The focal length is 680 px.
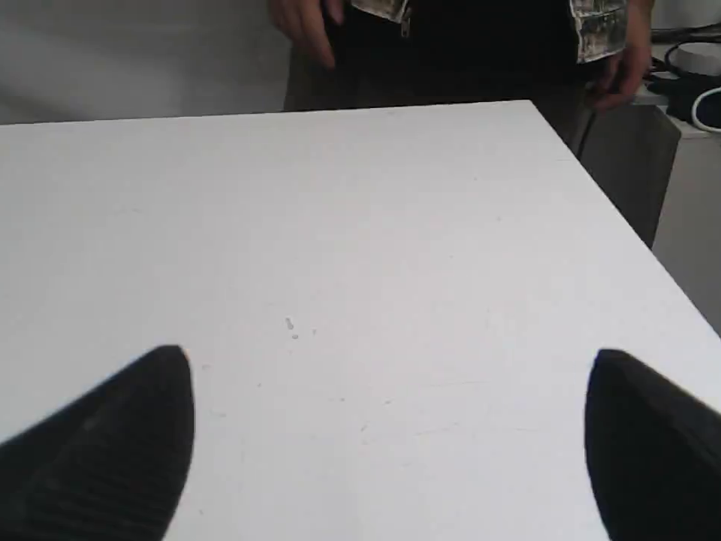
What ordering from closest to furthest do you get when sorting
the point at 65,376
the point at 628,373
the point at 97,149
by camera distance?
the point at 628,373, the point at 65,376, the point at 97,149

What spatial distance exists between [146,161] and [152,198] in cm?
6.7

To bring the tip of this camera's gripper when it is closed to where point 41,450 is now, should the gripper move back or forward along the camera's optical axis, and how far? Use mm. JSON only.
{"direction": "back", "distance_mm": 39}

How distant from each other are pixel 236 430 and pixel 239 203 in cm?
22.3

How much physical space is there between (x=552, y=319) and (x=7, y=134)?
512 millimetres

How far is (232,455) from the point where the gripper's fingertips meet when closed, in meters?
0.238

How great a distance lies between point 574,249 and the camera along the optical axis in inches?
18.67

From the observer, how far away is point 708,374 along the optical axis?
378 millimetres

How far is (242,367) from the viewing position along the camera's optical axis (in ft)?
1.275

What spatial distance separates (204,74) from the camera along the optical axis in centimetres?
83.4

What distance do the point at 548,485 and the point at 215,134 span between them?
44.0 cm

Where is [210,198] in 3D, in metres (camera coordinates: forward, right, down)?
(0.537, -0.117, -0.056)

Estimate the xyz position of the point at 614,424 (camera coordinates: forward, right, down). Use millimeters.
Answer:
(107, 40, 24)

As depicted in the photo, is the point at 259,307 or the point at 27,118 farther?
the point at 27,118

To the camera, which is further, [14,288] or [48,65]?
[48,65]

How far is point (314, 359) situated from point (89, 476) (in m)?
0.307

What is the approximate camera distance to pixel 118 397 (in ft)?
0.319

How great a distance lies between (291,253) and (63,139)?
0.932 feet

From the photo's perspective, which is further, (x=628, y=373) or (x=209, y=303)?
(x=209, y=303)

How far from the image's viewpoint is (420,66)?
0.776 meters

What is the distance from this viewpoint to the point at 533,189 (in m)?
0.542

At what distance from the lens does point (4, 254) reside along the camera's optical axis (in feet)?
1.572

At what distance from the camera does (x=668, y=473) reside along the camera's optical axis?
0.090m

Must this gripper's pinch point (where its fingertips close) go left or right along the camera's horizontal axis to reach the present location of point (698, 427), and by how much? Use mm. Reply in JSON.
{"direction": "right", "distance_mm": 38}

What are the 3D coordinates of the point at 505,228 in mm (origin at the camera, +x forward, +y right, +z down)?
(498, 106, -31)

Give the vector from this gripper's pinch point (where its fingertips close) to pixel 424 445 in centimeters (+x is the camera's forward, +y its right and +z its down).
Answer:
(22.0, 2.7, 6.4)

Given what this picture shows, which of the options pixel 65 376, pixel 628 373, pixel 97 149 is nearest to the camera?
pixel 628 373
